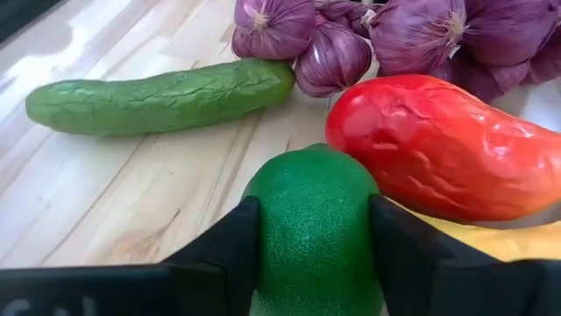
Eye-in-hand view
<question>I'd like to know the width of the green cucumber at (158, 96). [metres]</question>
<answer>0.035 metres</answer>
<question>What's your best estimate of how long the green cucumber at (158, 96) is? [metres]</question>
<answer>0.164 metres</answer>
<question>Of the green cucumber at (158, 96) and the red fruit at (438, 149), which lies nearer to the camera?</question>
<answer>the red fruit</answer>
